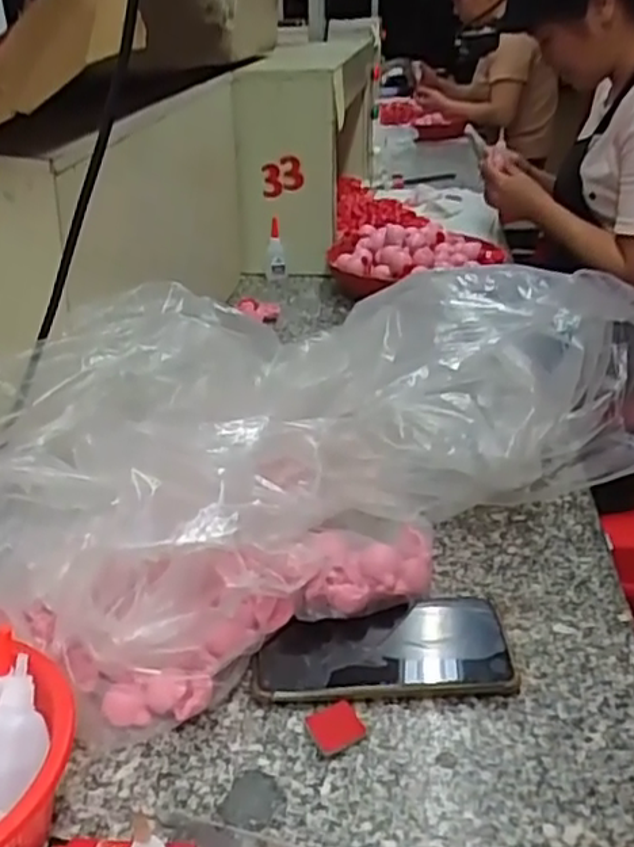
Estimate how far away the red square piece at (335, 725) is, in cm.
45.9
